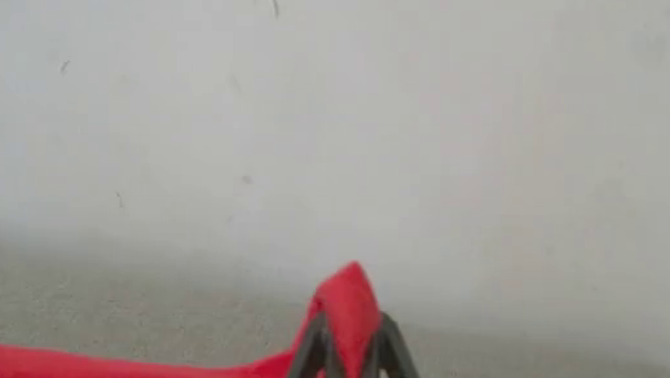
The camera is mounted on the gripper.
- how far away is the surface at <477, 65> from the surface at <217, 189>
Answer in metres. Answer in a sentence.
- Measured in 3D, the distance from the surface at <217, 189> to the surface at <477, 65> is 0.249 metres.
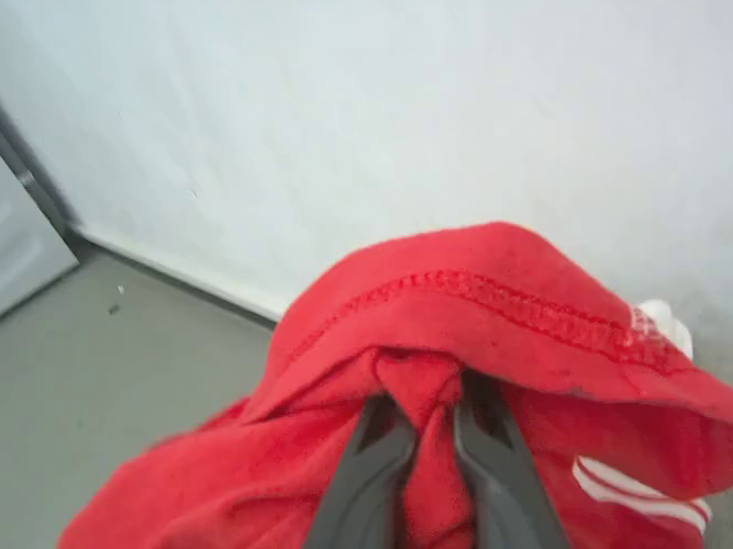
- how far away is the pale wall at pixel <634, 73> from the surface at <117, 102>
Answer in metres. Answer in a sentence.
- Measured in 3D, the distance from the surface at <117, 102> to the pale wall at pixel <634, 73> is 0.712 metres.
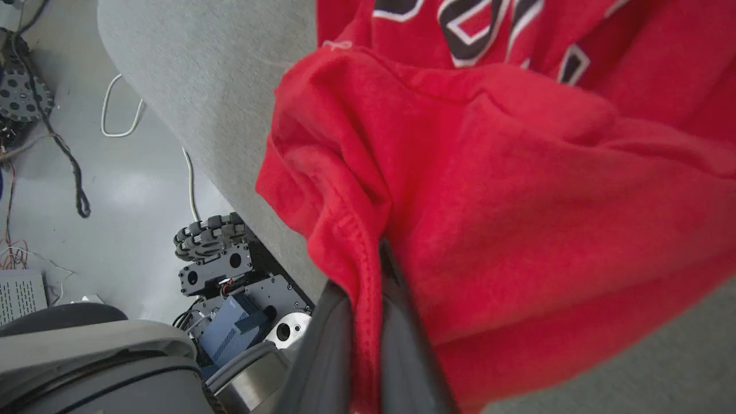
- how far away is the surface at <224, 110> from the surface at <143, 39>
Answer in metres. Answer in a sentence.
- Measured in 3D, the distance from the surface at <143, 39> to the surface at <224, 110> is 0.158 metres.
